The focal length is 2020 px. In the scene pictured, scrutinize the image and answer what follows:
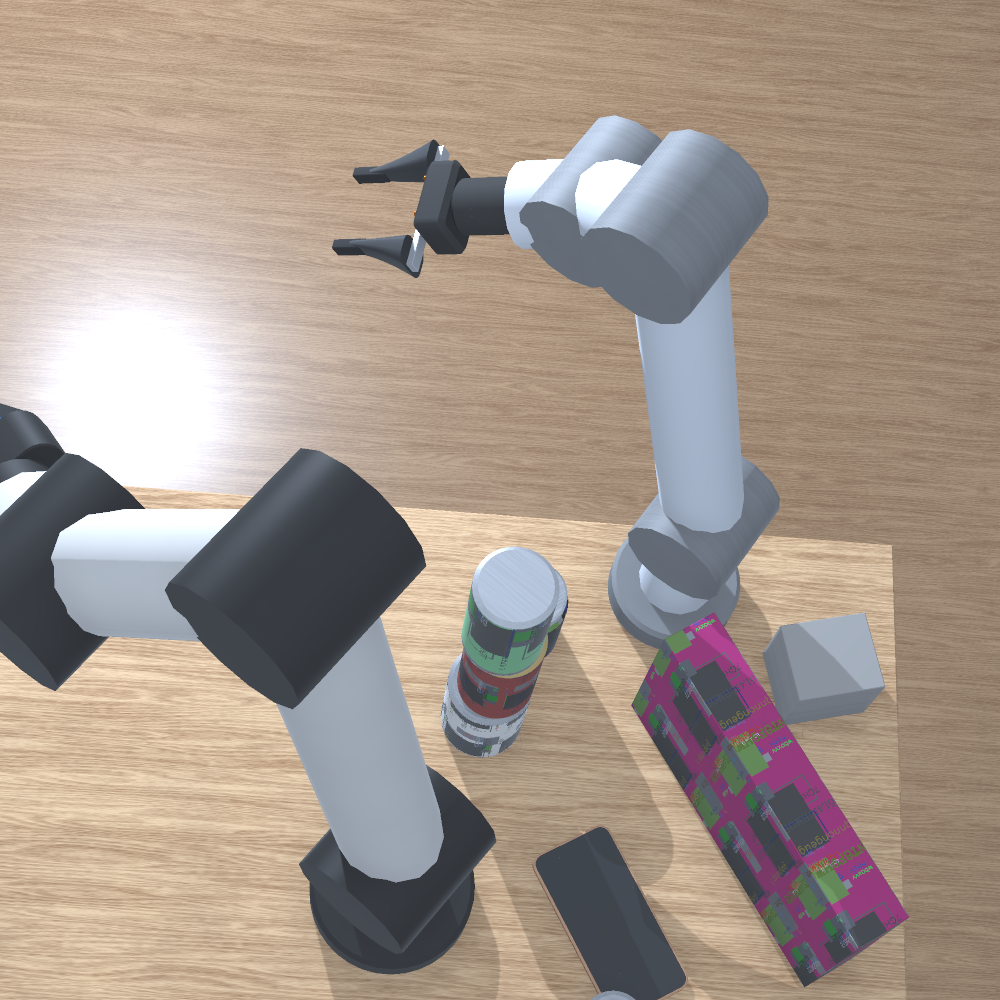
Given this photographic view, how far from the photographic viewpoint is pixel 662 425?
5.148ft

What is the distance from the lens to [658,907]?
1.78 metres

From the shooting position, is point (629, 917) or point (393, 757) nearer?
point (393, 757)

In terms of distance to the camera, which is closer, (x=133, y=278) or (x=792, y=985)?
(x=792, y=985)

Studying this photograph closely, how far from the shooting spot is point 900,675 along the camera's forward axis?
260.1cm

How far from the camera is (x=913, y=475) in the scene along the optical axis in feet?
8.90

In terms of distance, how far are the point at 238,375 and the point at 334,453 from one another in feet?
0.56

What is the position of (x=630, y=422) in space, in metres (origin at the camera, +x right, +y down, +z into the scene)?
(0.175, -0.104, 2.708)

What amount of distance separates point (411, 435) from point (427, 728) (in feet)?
2.93

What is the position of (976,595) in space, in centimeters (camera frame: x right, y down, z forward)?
(62.6, 12.6, 265.3)

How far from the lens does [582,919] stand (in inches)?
69.52

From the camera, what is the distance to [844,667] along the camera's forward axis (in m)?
1.80

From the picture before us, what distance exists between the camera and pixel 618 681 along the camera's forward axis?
1.86 metres

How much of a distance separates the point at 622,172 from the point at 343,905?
620mm

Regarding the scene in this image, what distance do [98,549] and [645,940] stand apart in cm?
71.0

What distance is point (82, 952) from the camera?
1.73m

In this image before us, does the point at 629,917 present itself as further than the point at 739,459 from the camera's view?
Yes
